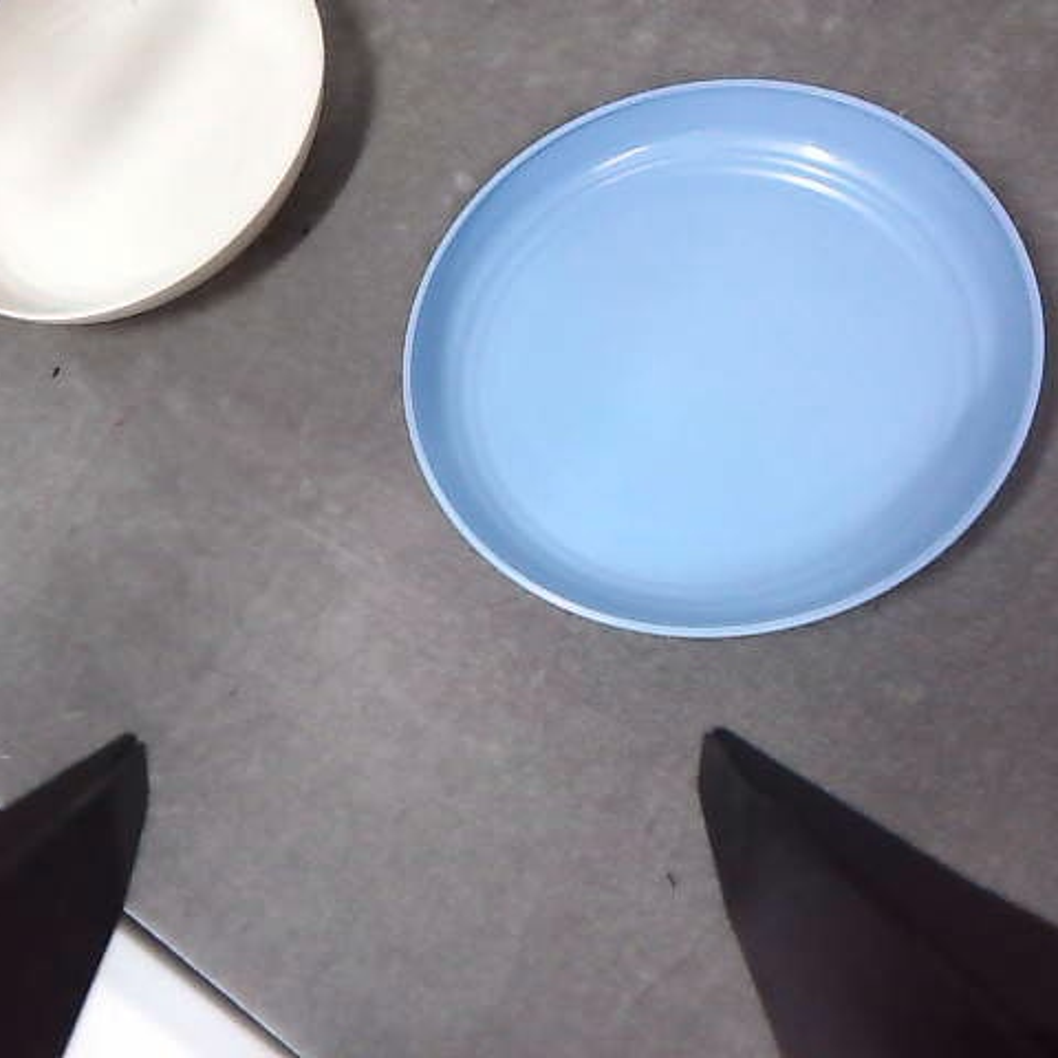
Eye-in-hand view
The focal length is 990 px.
How broad is the blue plate at pixel column 726, row 355 (millimeters)? Just the number.
201
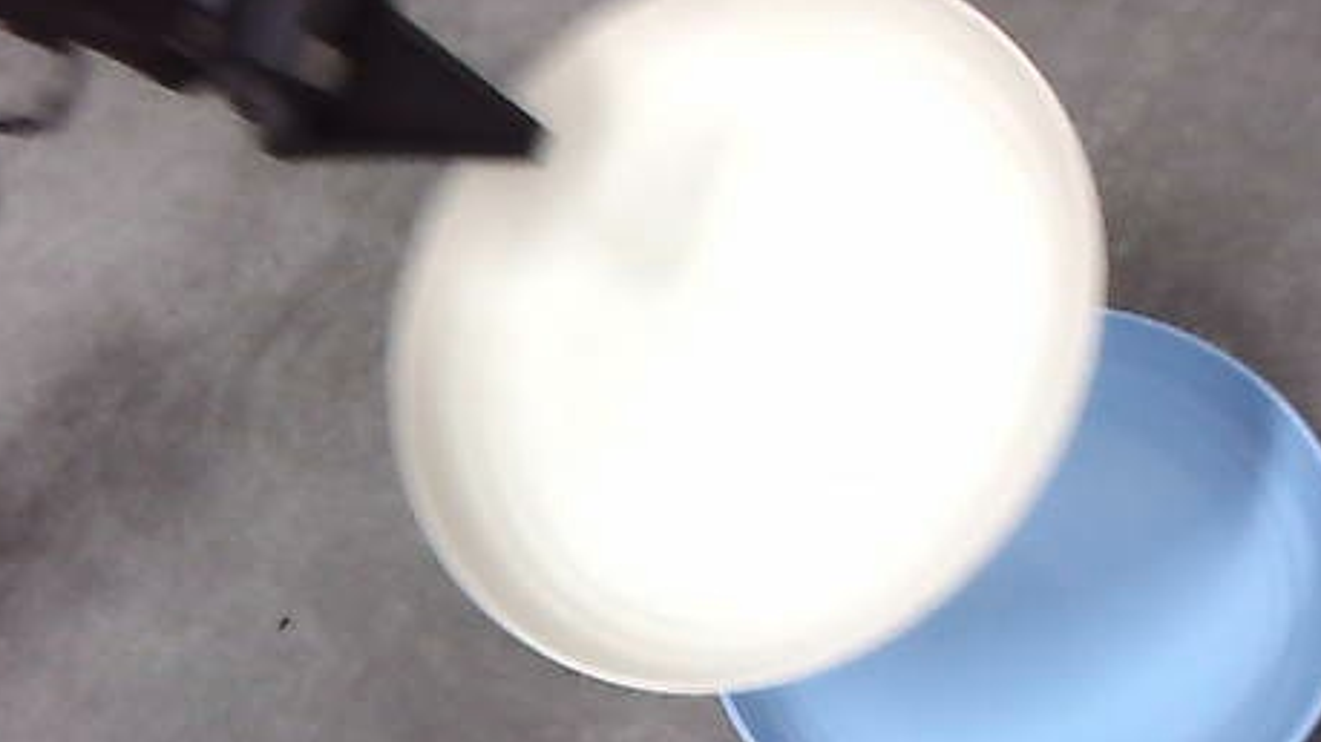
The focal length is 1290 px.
How broad is the white plate at pixel column 758, row 317 (millimeters)? Just the number.
200
